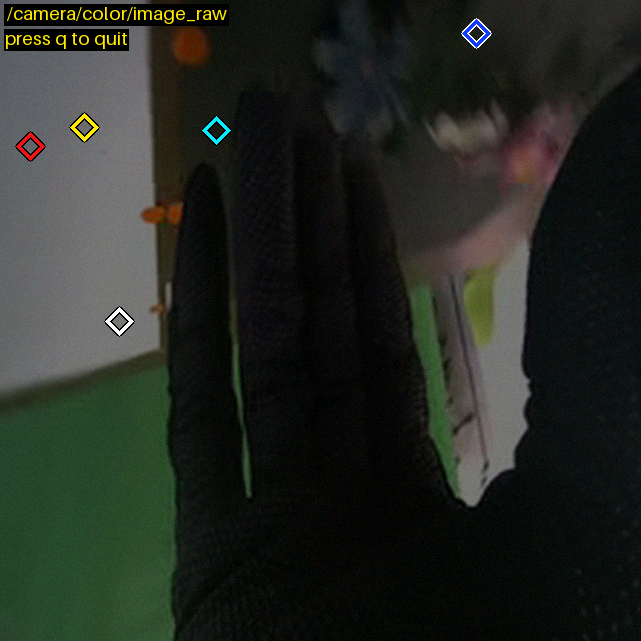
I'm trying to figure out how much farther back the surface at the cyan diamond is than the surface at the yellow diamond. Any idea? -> 1.2 inches
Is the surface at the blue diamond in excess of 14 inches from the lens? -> No
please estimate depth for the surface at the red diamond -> 5.5 inches
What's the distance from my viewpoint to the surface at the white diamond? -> 11.2 inches
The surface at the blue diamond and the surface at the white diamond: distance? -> 12.0 inches
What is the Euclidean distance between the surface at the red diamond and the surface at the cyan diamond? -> 3.1 inches
